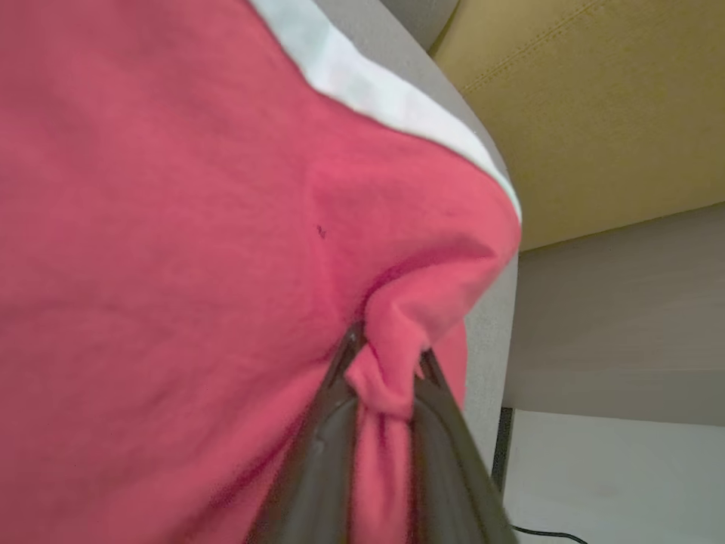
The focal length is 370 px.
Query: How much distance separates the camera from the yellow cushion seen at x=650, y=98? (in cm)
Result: 32.8 cm
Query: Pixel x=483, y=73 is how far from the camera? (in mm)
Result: 380 mm
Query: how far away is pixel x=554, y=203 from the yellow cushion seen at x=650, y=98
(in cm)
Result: 15.7 cm
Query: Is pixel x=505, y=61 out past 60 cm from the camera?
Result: no
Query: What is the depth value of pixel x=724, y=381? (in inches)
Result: 14.8 in
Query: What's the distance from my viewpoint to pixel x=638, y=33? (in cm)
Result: 29.5 cm
